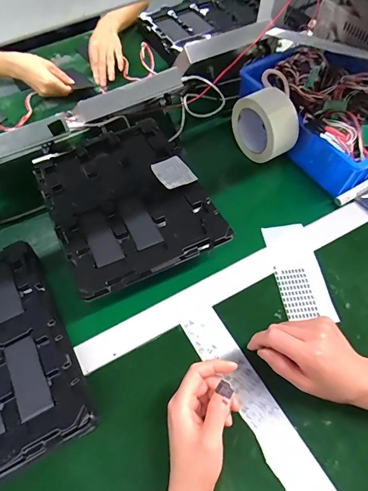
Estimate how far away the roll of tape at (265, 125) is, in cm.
59.4
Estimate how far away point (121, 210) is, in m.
0.504
